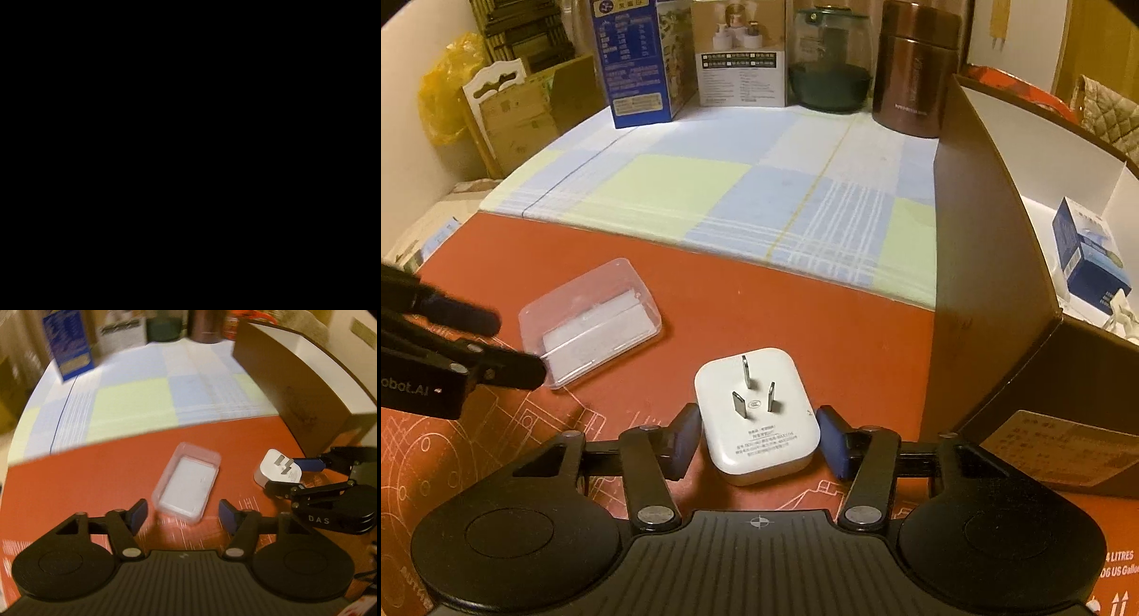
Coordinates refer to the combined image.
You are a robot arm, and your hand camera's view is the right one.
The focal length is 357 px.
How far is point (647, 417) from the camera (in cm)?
18.3
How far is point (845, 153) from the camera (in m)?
0.355
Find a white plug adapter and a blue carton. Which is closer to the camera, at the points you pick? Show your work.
White plug adapter: pixel (758, 417), depth ≈ 13.1 cm
Blue carton: pixel (636, 63), depth ≈ 35.8 cm
Depths: 13.1 < 35.8
Answer: white plug adapter
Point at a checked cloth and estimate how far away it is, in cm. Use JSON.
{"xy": [740, 189], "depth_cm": 31.4}
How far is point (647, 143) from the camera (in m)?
0.399
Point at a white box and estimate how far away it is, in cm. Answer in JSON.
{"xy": [744, 57], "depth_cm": 39.7}
